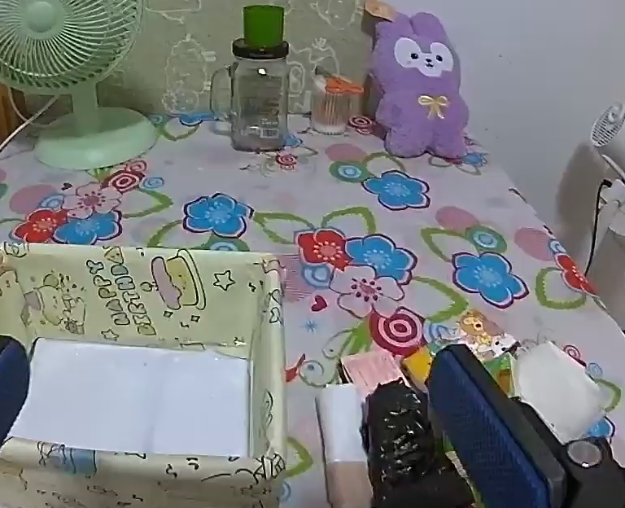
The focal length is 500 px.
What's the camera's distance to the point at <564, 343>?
Approx. 16.2 in.
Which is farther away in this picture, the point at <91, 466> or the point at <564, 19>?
The point at <564, 19>.
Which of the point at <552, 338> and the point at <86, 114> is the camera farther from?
The point at <86, 114>.
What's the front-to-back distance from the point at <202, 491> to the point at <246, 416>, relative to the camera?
Approx. 4.4 in.
